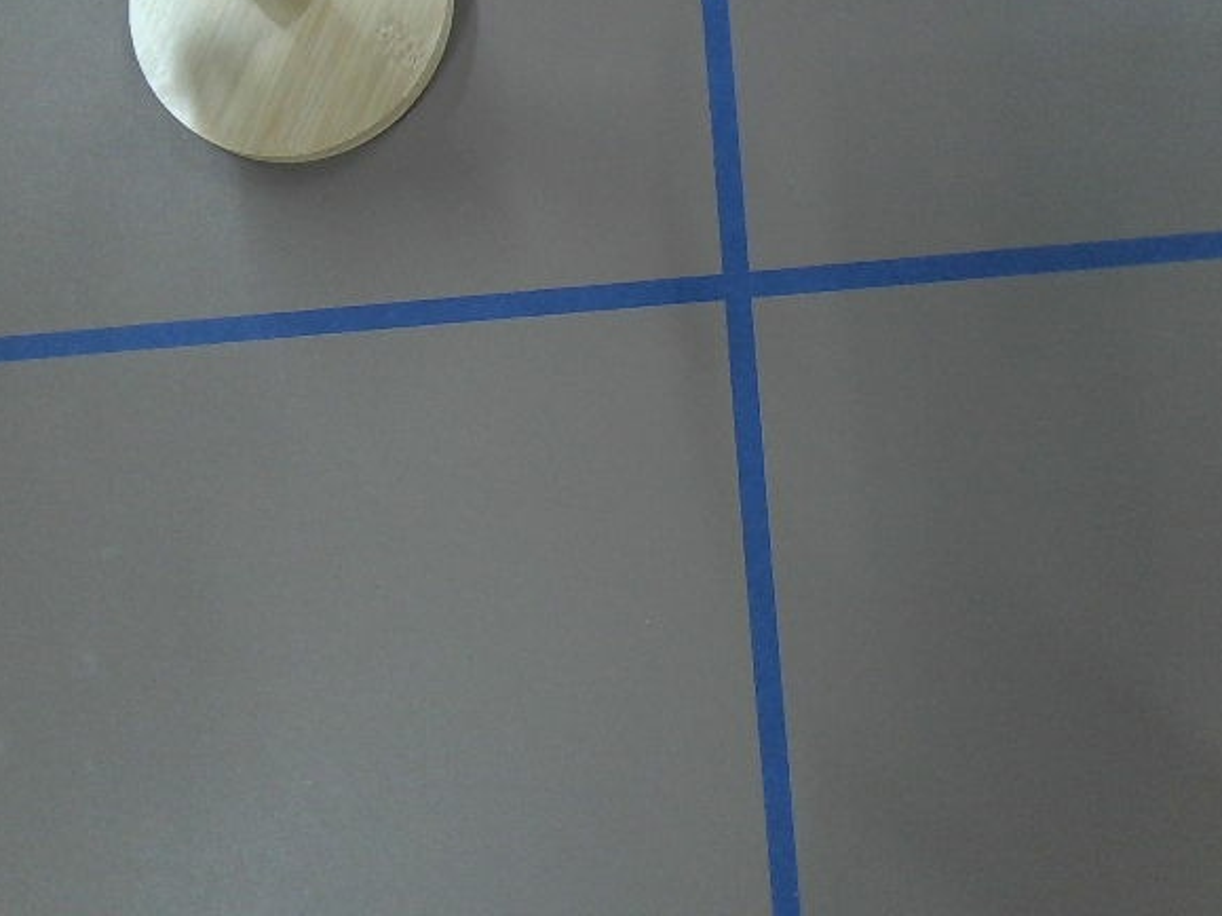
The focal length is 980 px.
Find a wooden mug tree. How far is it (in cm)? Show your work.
Location: (288, 20)
Opposite edges: (131, 32), (448, 32)
Size in pixels = 448 - 131 = 317 px
Real size ≈ 12.6 cm
Distance = focal length · real size / size in pixels = 980 · 12.6 / 317 = 39.0 cm
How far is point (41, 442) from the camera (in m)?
0.39
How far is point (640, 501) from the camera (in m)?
0.37
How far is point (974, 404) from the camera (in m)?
0.36
